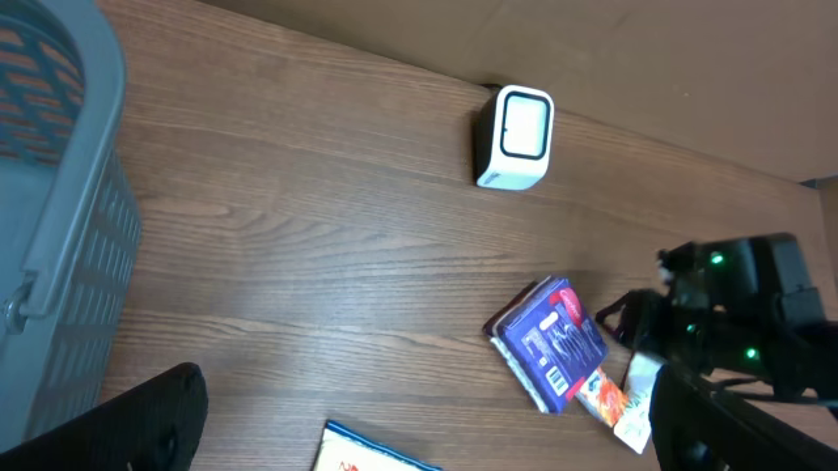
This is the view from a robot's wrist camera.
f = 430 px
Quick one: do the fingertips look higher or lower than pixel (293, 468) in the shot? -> In the shot, the fingertips appear higher than pixel (293, 468).
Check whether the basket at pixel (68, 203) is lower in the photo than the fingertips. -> No.
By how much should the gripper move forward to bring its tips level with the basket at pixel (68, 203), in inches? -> 4.6in along the approach axis.
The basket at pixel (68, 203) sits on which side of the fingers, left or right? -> For the basket at pixel (68, 203), it's left.
